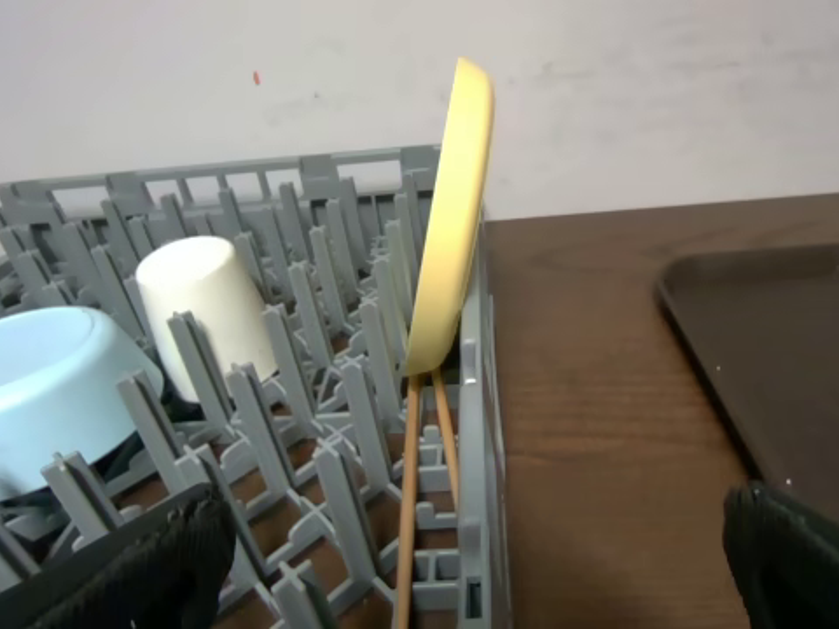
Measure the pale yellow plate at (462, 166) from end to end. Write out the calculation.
Actual size ≈ 15.4 cm
Edges: (428, 371), (480, 68)
Apparent size = √((480 − 428)² + (371 − 68)²) = 307 px
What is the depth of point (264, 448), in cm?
27.9
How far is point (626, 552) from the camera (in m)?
0.27
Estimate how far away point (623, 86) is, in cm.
54.6
